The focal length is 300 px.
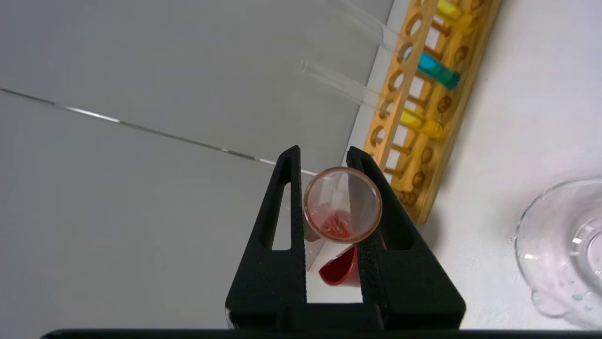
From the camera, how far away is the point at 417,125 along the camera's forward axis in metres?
0.331

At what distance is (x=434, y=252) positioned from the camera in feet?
1.054

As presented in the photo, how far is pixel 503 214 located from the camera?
26.7cm

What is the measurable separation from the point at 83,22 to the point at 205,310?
1.504 ft

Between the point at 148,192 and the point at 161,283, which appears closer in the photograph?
the point at 148,192

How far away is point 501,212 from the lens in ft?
0.883

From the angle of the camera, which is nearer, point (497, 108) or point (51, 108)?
point (497, 108)

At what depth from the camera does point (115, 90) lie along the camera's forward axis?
1.324 feet

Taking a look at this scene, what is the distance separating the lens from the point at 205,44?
42.9cm

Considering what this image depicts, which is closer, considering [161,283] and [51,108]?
[51,108]

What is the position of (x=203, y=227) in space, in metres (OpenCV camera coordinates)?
(-0.149, 0.095, 0.481)

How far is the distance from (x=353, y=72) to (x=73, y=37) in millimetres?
401

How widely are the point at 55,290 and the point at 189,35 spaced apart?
0.408 meters

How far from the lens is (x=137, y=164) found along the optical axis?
1.414 ft

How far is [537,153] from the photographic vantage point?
10.01 inches

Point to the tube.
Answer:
(342, 205)

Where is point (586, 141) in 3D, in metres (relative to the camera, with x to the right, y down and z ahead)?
(0.218, -0.020, 0.227)

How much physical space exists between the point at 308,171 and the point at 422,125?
23.1 cm
